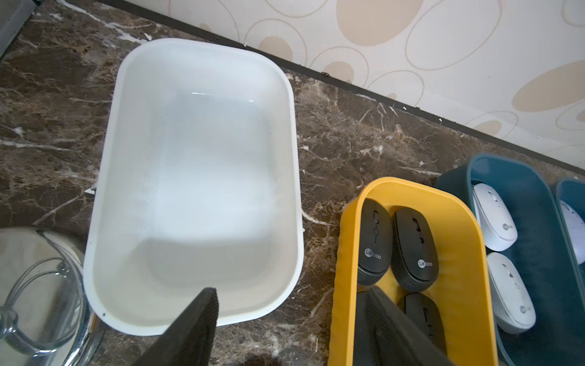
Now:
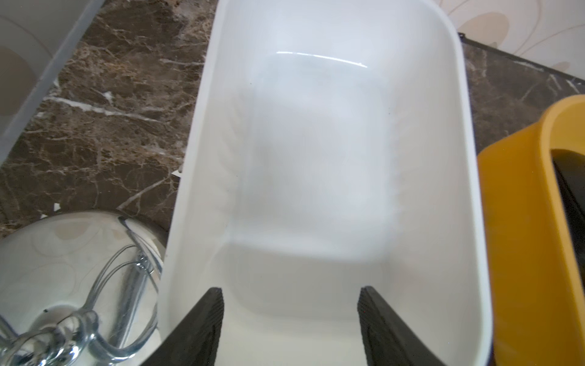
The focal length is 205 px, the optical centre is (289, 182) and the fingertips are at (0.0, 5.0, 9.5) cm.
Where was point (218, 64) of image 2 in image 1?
[123, 108]
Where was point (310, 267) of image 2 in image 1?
[213, 249]
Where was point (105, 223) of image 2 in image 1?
[22, 236]
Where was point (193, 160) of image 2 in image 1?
[105, 180]
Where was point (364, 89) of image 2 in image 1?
[250, 117]
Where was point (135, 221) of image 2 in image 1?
[52, 232]
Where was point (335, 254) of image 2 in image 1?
[232, 237]
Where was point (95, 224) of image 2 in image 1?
[12, 237]
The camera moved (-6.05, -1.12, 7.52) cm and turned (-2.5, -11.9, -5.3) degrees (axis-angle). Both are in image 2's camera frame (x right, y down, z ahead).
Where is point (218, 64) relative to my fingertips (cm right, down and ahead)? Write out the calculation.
Same point in image 1: (123, 108)
Lens distortion: small
Corrected for the turn = (123, 108) rotated by (2.5, 11.9, 5.3) degrees = (189, 96)
Shift in y = 96 - 64 = 32 px
Pixels from centre = 96 - 182 = -86 px
Depth = (focal length × move down - pixels from centre × move ahead) / shift = (205 × (-1.12) - (-86) × 7.52) / 32 = (-229.6 - (-646.72)) / 32 = 417.12 / 32 = 13.0 cm
Right of the camera ≈ -4.5 cm
Down from the camera ≈ -7.0 cm
Offset = (right, down, depth) - fingertips = (-4.5, -7.0, 13.0) - (0.0, 5.0, 9.5) = (-4.5, -12.0, 3.5) cm
Between the fingers? no
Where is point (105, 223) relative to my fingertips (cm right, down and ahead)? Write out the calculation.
Same point in image 1: (22, 236)
Lens distortion: small, but non-square pixels can throw off triangulation
Estimated depth ≈ 13.8 cm
Right of the camera ≈ -12.5 cm
Down from the camera ≈ 2.6 cm
Offset = (right, down, depth) - fingertips = (-12.5, 2.6, 13.8) - (0.0, 5.0, 9.5) = (-12.5, -2.4, 4.3) cm
Between the fingers? no
